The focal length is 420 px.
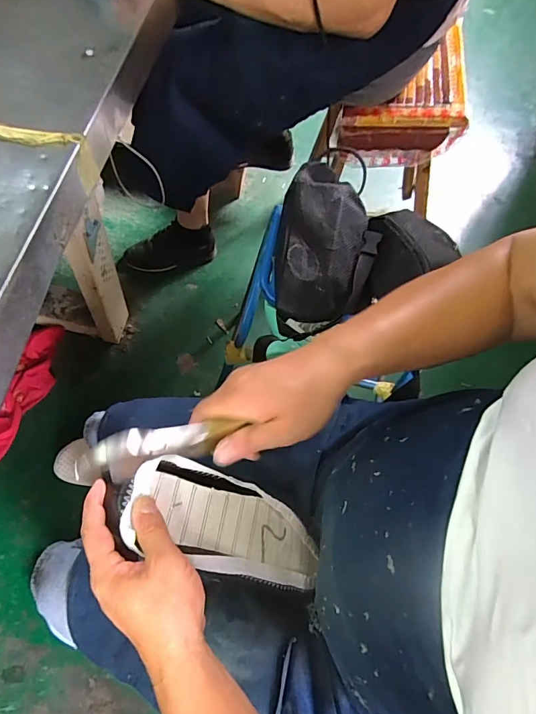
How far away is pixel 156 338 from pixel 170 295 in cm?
15.2

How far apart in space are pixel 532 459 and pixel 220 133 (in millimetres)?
891

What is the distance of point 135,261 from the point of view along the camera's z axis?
122.5 centimetres

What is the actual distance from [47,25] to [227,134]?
0.409 metres

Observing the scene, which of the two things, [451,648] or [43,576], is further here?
[43,576]

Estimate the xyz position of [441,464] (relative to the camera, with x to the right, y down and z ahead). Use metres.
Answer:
(0.125, 0.081, 0.314)

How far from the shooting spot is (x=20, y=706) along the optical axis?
721 mm

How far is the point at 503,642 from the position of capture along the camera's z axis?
0.210m

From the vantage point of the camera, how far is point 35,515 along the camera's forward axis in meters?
0.885

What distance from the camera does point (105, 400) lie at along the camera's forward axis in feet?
3.551

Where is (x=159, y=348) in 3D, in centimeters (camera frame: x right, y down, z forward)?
(-30.4, -1.7, 114.1)

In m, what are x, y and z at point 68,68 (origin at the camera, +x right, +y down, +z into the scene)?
(-0.246, -0.348, 0.527)

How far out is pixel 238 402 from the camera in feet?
1.015

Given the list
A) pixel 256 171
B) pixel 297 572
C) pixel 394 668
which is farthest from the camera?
pixel 256 171

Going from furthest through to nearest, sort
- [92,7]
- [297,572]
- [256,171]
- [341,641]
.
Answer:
[256,171], [92,7], [297,572], [341,641]

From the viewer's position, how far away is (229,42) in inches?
30.03

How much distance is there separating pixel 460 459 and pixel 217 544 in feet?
0.679

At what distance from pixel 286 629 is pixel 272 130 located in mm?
926

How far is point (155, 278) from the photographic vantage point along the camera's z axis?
1.242 m

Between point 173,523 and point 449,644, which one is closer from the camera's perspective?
point 449,644

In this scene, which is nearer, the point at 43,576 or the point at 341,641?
the point at 341,641

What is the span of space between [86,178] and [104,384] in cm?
71.3

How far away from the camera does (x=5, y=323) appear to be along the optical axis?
0.368 m
